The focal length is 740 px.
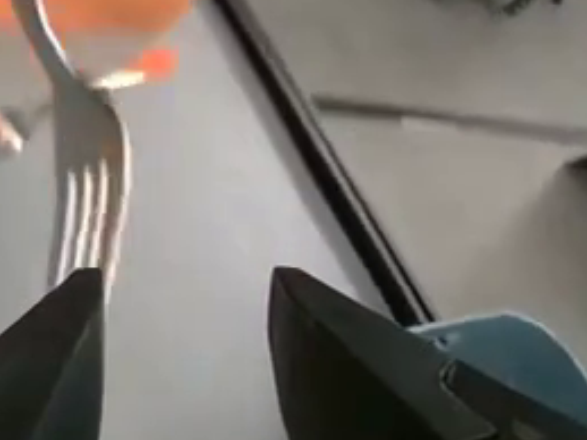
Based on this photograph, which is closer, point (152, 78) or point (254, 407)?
point (254, 407)

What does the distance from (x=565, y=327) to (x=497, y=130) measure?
80.7 centimetres

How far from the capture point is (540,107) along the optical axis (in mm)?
3103

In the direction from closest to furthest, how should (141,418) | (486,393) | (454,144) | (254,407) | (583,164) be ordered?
(486,393) → (141,418) → (254,407) → (454,144) → (583,164)

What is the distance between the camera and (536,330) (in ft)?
1.32

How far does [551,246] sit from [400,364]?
99.30 inches

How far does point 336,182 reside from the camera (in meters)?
0.51

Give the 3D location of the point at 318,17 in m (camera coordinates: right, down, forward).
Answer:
(0.077, -0.694, 2.554)

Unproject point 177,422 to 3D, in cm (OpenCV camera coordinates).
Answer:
(-5.4, 9.3, 34.2)

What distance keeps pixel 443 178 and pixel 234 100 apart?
6.229 feet

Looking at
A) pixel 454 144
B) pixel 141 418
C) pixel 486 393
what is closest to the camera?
pixel 486 393

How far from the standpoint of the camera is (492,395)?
0.08 metres

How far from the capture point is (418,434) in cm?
7.1

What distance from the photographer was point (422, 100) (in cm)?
259.7

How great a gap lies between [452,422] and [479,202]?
238.7 cm

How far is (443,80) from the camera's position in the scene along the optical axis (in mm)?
2785

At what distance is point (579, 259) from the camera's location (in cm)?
253.4

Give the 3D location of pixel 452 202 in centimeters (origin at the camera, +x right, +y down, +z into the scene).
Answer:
(44.6, -5.4, 230.2)

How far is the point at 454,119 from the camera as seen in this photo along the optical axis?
264.0cm

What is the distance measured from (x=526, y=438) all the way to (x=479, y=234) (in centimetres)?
227.6

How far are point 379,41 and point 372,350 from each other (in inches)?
106.36

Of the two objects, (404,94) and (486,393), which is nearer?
(486,393)
